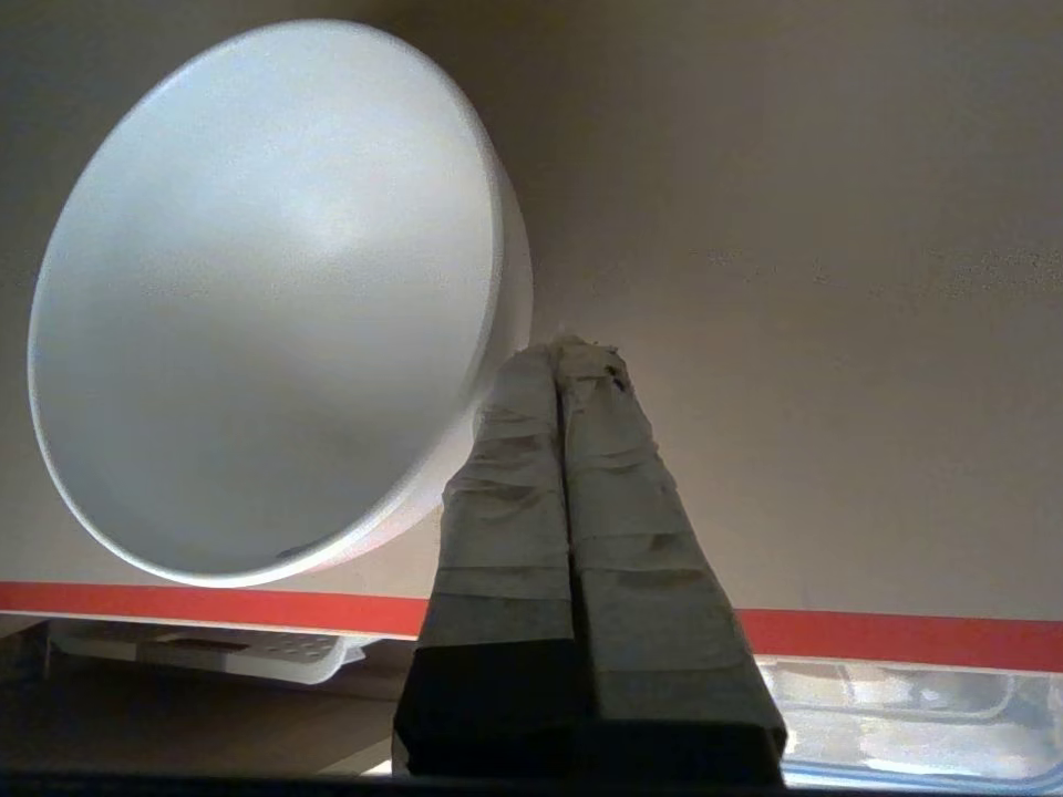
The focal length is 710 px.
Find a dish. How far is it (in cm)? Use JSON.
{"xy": [261, 300], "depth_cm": 18.8}
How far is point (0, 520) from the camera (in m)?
0.242
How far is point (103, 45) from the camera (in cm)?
26.7
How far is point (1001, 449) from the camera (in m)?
0.144
